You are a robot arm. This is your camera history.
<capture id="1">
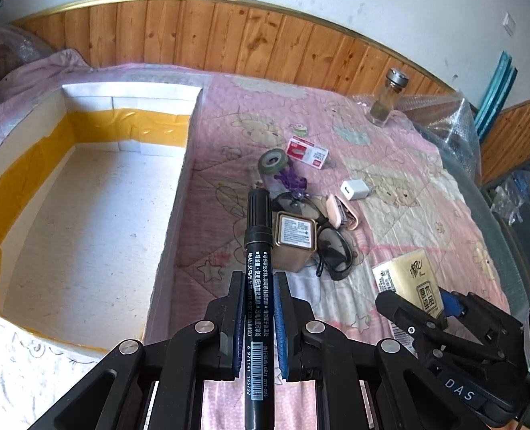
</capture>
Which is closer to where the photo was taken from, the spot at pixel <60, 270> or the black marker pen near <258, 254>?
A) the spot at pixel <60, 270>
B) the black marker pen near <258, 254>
B) the black marker pen near <258, 254>
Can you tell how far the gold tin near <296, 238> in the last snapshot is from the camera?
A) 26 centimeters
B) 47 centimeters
A) 26 centimeters
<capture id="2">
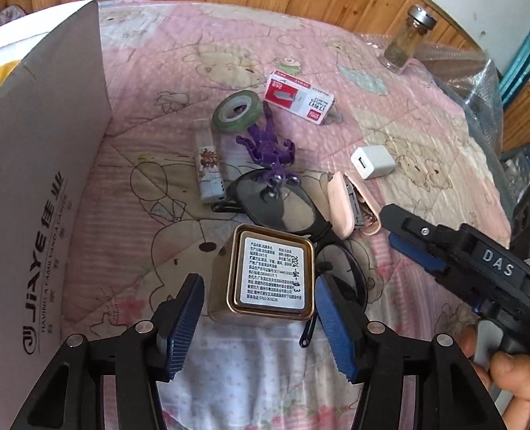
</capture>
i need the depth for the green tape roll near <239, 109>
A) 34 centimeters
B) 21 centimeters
B) 21 centimeters
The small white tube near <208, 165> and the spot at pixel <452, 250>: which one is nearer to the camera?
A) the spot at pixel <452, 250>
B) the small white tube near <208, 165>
A) the spot at pixel <452, 250>
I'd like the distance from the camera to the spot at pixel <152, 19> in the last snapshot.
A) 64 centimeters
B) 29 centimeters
B) 29 centimeters
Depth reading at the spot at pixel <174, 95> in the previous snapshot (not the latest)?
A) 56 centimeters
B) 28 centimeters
B) 28 centimeters
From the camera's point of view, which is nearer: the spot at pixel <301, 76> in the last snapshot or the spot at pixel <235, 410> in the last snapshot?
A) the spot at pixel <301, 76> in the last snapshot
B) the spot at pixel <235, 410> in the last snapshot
B) the spot at pixel <235, 410> in the last snapshot
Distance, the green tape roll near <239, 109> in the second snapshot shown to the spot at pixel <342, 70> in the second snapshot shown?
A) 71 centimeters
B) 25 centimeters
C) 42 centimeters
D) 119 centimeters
B) 25 centimeters
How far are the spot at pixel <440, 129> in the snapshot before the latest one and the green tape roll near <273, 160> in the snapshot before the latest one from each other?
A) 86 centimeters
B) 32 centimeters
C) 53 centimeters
A) 86 centimeters
